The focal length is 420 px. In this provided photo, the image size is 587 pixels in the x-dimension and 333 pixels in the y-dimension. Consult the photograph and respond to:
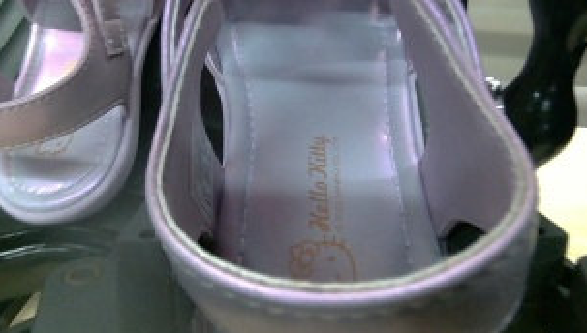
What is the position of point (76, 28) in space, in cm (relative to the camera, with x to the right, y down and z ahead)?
(-9.7, -6.2, 18.5)

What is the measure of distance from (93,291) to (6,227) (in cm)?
11.6

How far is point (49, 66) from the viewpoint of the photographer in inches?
7.00

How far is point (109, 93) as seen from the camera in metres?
0.136

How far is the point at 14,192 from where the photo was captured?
0.484 ft

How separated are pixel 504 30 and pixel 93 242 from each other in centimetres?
176.5

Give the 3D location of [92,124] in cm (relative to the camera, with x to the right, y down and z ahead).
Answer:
(-7.6, -1.6, 15.7)

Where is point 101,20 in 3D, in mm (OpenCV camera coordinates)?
(-62, -47, 134)

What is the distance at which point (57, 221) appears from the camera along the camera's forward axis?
145mm

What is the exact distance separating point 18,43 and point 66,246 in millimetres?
117

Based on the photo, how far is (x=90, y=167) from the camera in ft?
0.496

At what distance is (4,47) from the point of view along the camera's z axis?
0.652 feet

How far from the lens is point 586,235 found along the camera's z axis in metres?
0.297

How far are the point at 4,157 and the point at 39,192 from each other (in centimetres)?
2.0

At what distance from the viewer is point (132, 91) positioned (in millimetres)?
160

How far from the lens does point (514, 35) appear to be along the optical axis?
1.589 m
